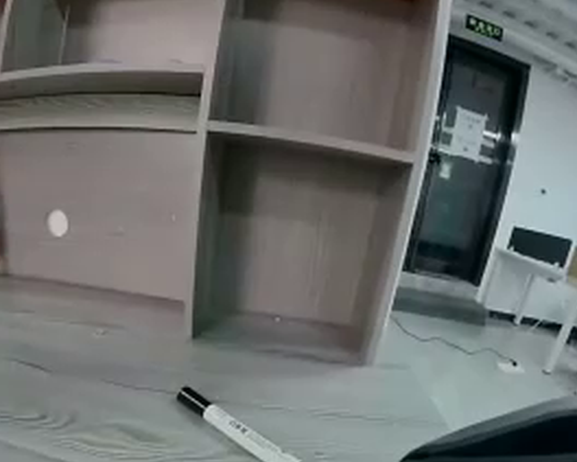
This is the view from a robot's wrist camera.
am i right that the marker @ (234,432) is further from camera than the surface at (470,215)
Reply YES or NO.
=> NO.
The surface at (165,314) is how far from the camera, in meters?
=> 0.483 meters.
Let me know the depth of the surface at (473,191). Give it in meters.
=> 3.189 meters.
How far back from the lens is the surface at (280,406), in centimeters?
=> 30.3 centimeters.
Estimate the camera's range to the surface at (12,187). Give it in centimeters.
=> 52.5 centimeters.
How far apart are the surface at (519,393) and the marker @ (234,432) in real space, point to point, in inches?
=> 88.6 inches.
